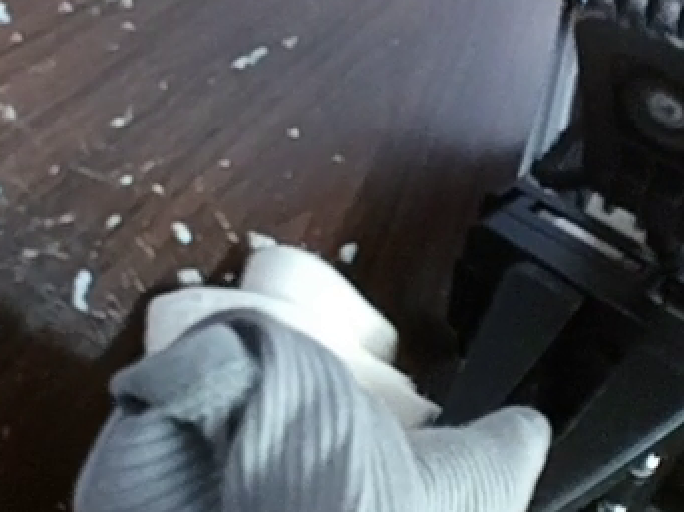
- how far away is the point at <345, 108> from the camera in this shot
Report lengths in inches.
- 6.8 in
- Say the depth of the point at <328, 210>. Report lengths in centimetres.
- 16.0 cm
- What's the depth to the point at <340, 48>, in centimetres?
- 17.5 cm
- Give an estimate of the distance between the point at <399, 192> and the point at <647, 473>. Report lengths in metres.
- 0.103 m
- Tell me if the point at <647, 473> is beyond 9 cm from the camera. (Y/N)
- Y
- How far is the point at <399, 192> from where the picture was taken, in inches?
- 7.6 in
